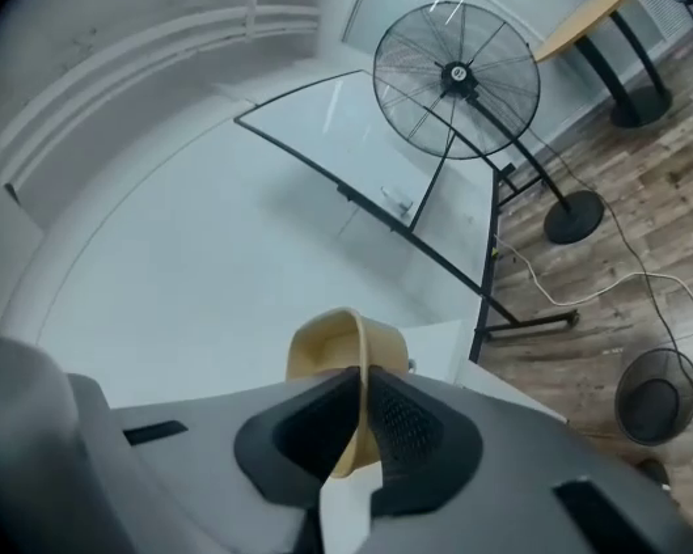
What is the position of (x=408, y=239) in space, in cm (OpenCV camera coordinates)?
(23.7, -14.7, 73.0)

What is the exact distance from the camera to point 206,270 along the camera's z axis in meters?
0.771

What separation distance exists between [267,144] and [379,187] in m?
0.812

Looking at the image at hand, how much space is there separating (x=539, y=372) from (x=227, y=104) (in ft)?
8.138

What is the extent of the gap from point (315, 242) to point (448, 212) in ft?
3.316

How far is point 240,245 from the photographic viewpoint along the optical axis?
0.840m

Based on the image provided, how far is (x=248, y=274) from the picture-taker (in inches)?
32.18

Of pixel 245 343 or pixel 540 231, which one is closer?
pixel 245 343

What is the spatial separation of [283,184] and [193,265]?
0.599 m

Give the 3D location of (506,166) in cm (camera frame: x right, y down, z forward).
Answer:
(178.8, -124.1, 161.8)

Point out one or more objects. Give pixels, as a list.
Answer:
- dark mesh bin [655, 396]

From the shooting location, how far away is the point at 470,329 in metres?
1.045

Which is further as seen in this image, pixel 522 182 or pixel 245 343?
pixel 522 182

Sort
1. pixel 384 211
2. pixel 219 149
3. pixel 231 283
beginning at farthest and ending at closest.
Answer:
pixel 219 149, pixel 231 283, pixel 384 211

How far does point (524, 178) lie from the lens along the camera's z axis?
4.418ft

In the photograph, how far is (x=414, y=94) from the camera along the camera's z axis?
0.681 metres

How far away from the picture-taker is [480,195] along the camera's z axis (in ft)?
4.974

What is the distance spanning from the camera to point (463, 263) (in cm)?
118.1
